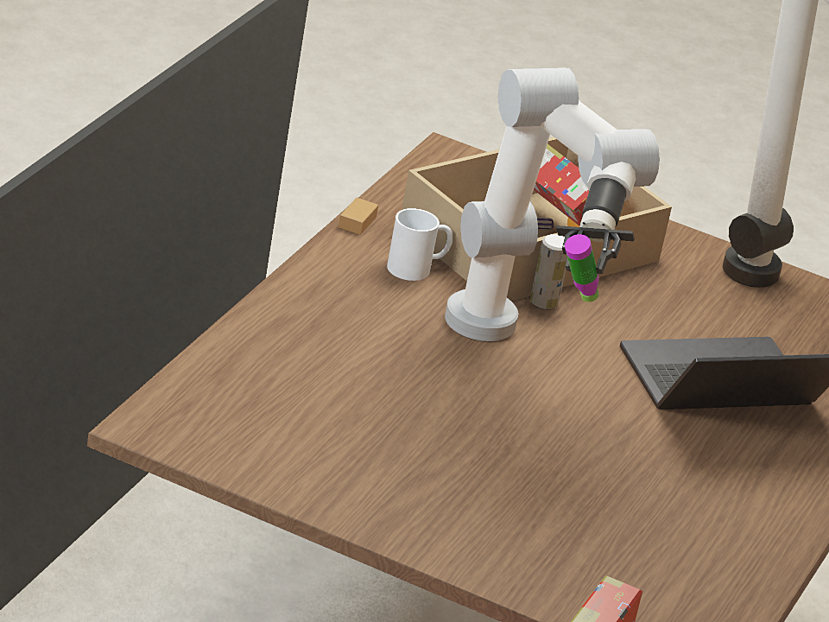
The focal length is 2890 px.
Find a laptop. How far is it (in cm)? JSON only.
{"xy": [725, 373], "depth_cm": 494.3}
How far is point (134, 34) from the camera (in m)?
7.551
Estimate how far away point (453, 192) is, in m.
5.471
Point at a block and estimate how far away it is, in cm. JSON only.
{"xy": [357, 216], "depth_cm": 538.4}
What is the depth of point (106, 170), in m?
5.188
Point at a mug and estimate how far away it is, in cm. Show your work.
Location: (415, 244)
Edge pixels: (414, 280), (427, 212)
Apparent span = √((427 − 414)² + (280 − 212)²) = 69 px
Real span ≈ 12.8 cm
Depth = focal length × real span ÷ apparent span = 2890 × 12.8 ÷ 69 = 536.1 cm
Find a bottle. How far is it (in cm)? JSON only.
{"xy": [583, 266], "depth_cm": 472.7}
